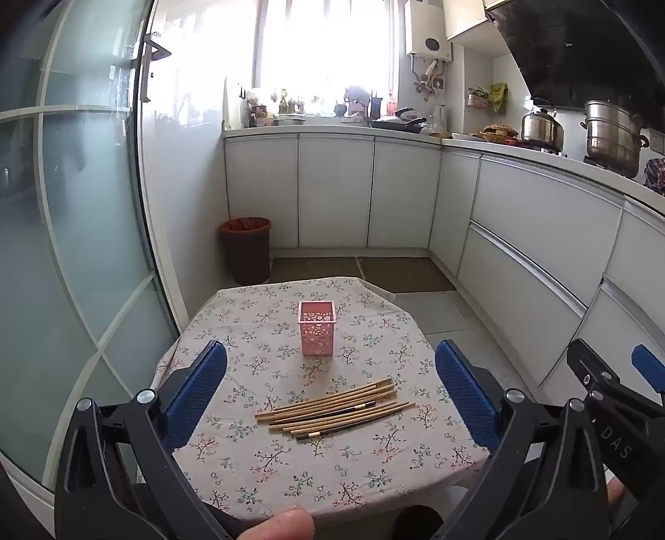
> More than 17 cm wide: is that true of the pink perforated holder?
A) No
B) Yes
A) No
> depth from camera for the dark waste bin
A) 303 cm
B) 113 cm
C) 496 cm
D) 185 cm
B) 113 cm
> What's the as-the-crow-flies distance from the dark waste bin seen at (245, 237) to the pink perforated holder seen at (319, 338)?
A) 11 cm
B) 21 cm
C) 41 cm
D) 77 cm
D) 77 cm
